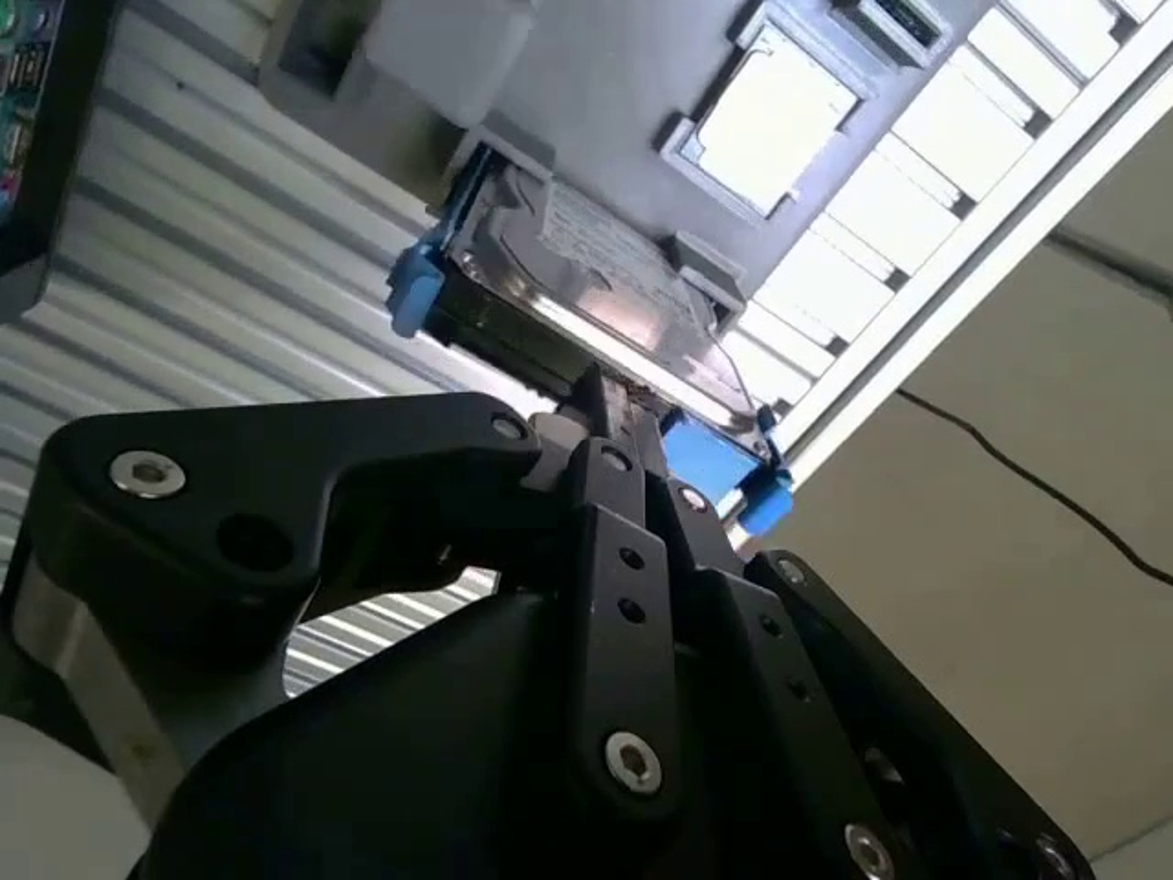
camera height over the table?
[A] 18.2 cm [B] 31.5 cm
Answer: B
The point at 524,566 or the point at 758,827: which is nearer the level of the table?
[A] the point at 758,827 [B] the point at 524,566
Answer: B
